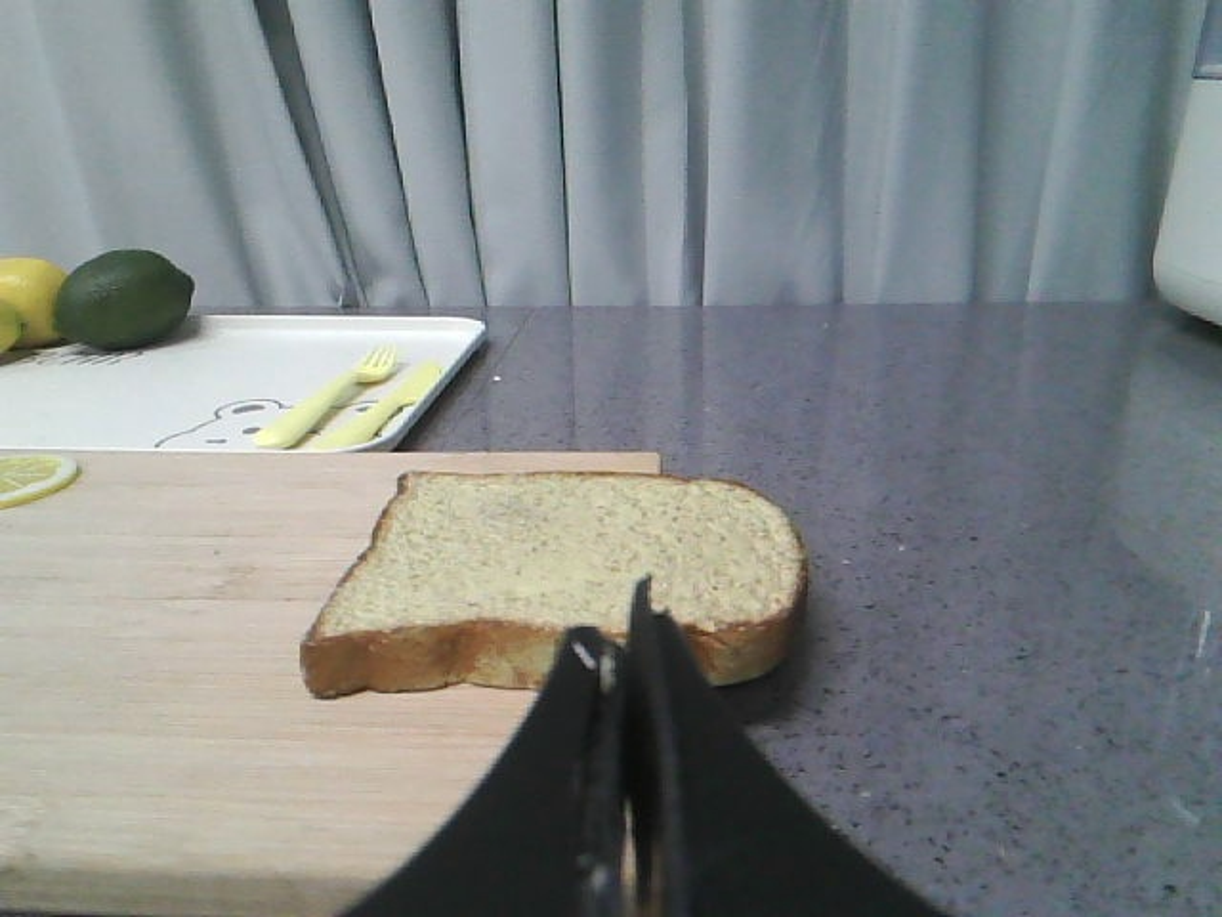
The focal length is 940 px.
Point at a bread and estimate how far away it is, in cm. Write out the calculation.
Position in the image: (478, 572)
Edges: (338, 585), (803, 570)
Size in pixels = sqrt((803 - 338)^2 + (585 - 570)^2) = 465 px
True size ≈ 14.0 cm
Depth = focal length * true size / size in pixels = 940 * 14.0 / 465 = 28.3 cm
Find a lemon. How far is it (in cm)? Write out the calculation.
Position in the image: (31, 281)
Edges: (33, 258), (33, 346)
Size in pixels = 346 - 258 = 88 px
True size ≈ 6.0 cm
Depth = focal length * true size / size in pixels = 940 * 6.0 / 88 = 64.1 cm
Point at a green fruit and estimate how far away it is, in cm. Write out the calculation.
Position in the image: (125, 300)
Edges: (125, 251), (125, 348)
Size in pixels = 348 - 251 = 97 px
True size ≈ 6.6 cm
Depth = focal length * true size / size in pixels = 940 * 6.6 / 97 = 64.0 cm
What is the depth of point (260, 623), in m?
0.296
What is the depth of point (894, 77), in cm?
66.2
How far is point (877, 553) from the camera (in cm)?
36.3
